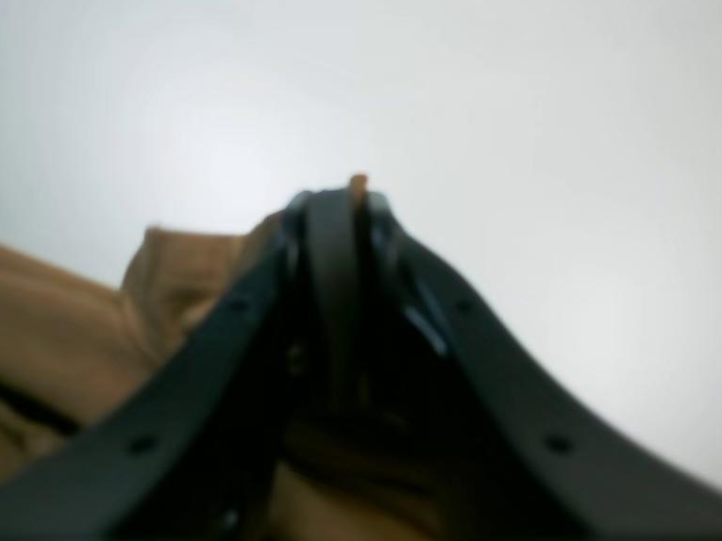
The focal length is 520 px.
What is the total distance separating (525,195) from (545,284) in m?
0.040

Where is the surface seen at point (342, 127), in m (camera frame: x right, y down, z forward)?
(-0.009, -0.066, 0.240)

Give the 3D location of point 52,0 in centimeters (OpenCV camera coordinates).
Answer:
(-18.1, -15.9, 29.9)

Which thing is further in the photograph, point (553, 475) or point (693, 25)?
point (693, 25)

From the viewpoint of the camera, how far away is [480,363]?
0.071m

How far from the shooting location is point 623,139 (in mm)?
225

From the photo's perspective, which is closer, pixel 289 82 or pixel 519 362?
pixel 519 362

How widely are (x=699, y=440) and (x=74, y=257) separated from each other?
25.0 cm

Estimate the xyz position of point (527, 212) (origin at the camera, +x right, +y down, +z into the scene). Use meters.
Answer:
(0.069, -0.024, 0.215)

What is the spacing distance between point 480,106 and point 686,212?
9.7 centimetres

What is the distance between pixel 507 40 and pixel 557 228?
0.104 metres

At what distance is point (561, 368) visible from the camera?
0.619ft

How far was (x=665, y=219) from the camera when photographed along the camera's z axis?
0.209 m

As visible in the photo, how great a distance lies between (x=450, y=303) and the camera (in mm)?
84

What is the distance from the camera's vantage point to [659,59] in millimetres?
241

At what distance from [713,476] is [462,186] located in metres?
0.137

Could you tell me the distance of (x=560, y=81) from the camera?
240 millimetres

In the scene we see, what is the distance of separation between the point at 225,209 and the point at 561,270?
0.467 ft

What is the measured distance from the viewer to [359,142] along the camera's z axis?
9.29 inches

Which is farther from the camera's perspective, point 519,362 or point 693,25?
point 693,25

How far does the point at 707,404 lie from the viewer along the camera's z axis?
0.593ft
